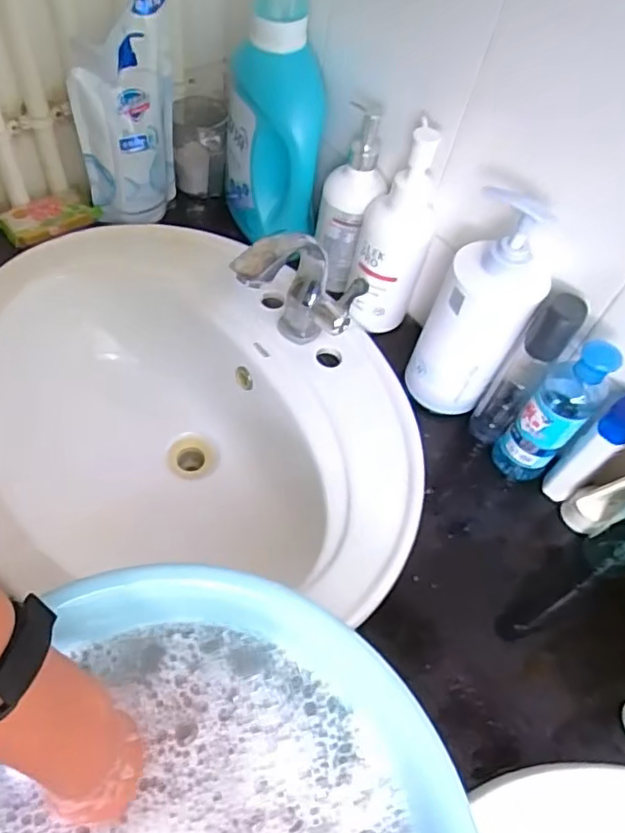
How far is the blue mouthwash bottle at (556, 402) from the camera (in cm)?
53.5
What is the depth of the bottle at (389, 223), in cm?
59.8
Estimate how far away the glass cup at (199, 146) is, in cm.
78.8
